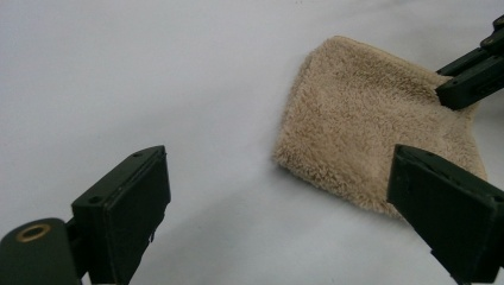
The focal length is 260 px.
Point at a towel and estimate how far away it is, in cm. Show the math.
Location: (367, 130)
Endpoints: (287, 95), (486, 175)
Size in pixels = √((486 - 287)² + (175 - 95)²) = 214 px
True size ≈ 14.8 cm
Depth = focal length · true size / size in pixels = 260 · 14.8 / 214 = 18.0 cm
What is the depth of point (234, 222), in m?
0.139
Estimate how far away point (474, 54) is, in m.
0.197
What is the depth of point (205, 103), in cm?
18.3
